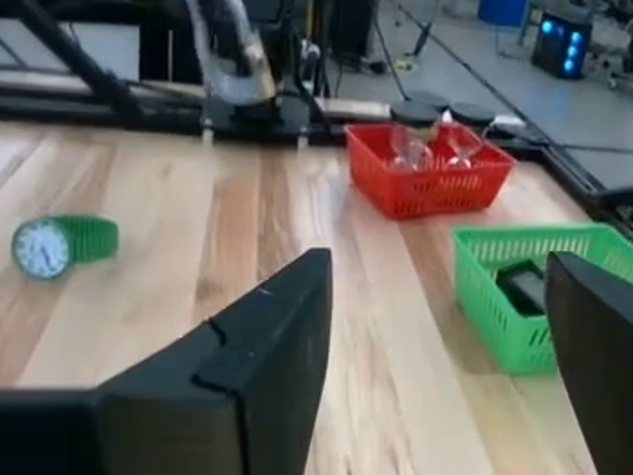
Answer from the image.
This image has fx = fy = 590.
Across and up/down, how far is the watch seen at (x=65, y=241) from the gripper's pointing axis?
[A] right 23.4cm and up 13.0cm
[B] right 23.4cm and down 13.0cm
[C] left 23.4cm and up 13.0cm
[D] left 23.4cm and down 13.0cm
[D] left 23.4cm and down 13.0cm
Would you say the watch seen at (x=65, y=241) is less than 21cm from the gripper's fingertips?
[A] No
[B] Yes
[A] No
